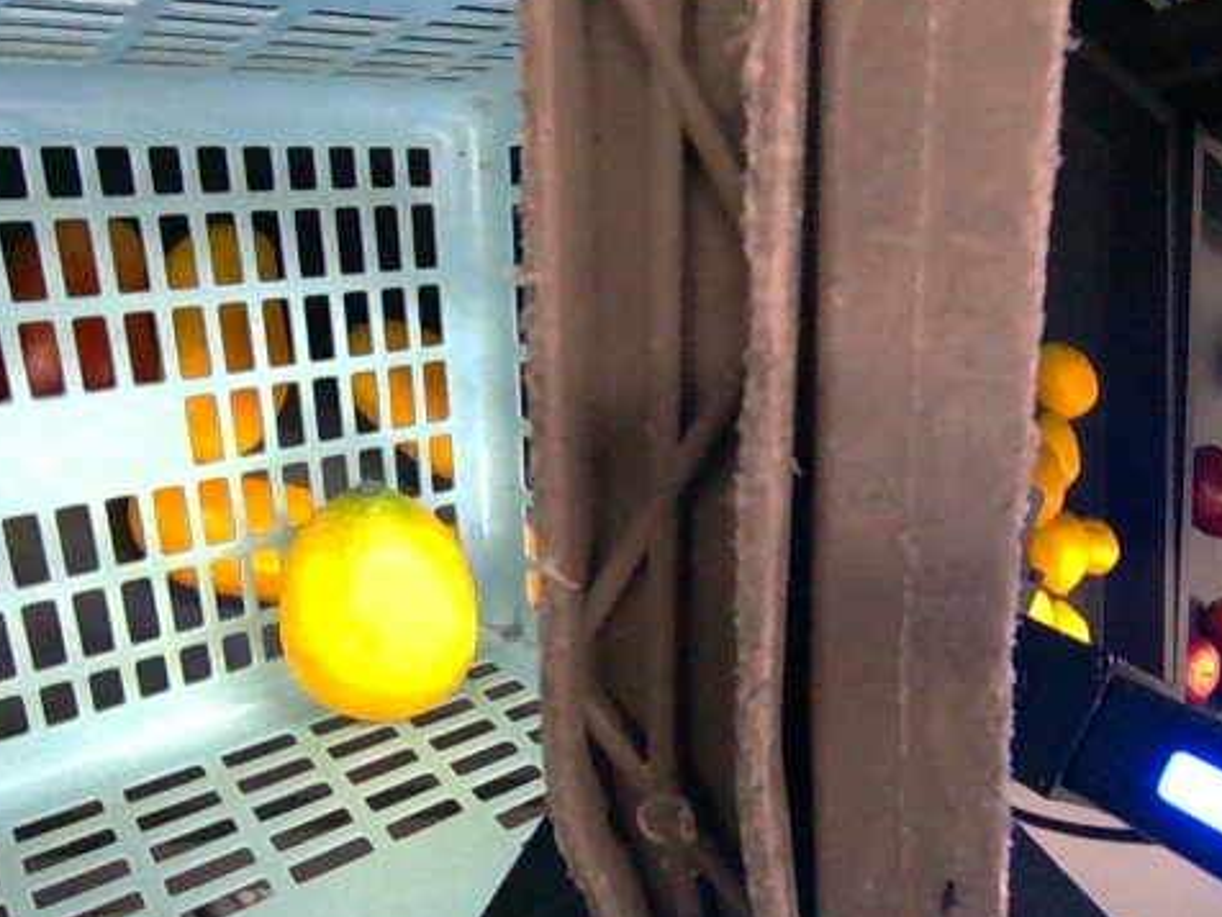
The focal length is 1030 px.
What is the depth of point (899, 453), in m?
0.07
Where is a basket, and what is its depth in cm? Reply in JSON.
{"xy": [139, 882], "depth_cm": 28.5}
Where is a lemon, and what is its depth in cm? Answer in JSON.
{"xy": [381, 620], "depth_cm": 32.8}
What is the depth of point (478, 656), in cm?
39.2
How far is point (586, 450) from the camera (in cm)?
7.5
